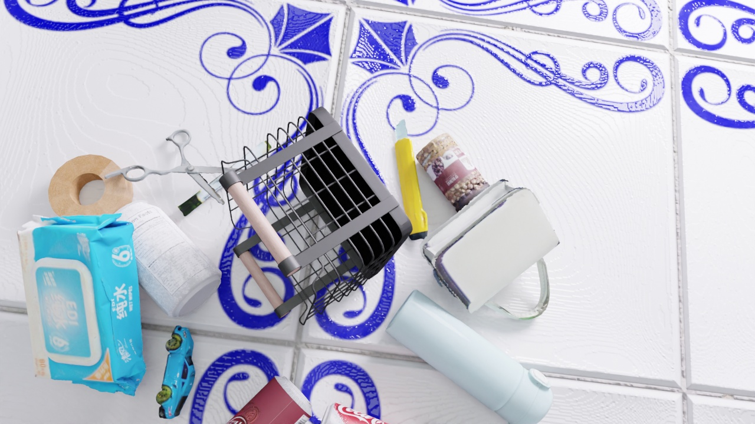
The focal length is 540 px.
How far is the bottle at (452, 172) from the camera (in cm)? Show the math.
Edge pixels: (429, 142), (472, 198)
Physical size across the view ≈ 9.5 cm
Apparent size = √((472 − 429)² + (198 − 142)²) = 71 px
Depth = focal length × physical size / apparent size = 540 × 9.5 / 71 = 72.3 cm
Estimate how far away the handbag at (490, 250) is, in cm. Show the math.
Edge pixels: (459, 211), (544, 310)
Physical size across the view ≈ 16.6 cm
Apparent size = √((544 − 459)² + (310 − 211)²) = 130 px
Depth = focal length × physical size / apparent size = 540 × 16.6 / 130 = 69.0 cm
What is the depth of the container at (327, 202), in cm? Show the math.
Edge pixels: (269, 134), (368, 279)
Physical size across the view ≈ 19.5 cm
Apparent size = √((368 − 269)² + (279 − 134)²) = 176 px
Depth = focal length × physical size / apparent size = 540 × 19.5 / 176 = 59.8 cm
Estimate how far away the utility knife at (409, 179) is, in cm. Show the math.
Edge pixels: (397, 124), (420, 239)
Physical size across the view ≈ 15.9 cm
Apparent size = √((420 − 397)² + (239 − 124)²) = 117 px
Depth = focal length × physical size / apparent size = 540 × 15.9 / 117 = 73.4 cm
